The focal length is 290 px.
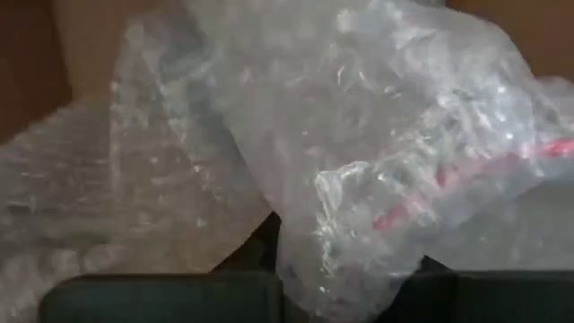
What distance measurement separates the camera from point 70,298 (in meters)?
0.035

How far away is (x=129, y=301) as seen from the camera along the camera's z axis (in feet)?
0.114

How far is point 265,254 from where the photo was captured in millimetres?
64

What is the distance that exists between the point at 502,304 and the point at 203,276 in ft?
0.120

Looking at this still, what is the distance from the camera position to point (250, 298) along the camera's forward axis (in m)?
0.035

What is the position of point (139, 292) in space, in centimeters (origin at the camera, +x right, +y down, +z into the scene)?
(-1.7, 1.5, 3.4)

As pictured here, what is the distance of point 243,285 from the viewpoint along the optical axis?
3.4 centimetres

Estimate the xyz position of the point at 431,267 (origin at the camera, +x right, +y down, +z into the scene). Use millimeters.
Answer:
(30, 21, 59)

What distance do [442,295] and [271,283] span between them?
24mm

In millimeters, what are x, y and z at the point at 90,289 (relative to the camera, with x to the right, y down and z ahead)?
(-23, 15, 34)

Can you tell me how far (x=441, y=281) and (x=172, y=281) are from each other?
0.117 feet

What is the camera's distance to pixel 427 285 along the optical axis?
4.3 cm

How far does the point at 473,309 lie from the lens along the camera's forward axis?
0.036 meters

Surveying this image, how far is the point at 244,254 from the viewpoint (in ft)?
0.209

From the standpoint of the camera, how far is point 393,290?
0.174ft
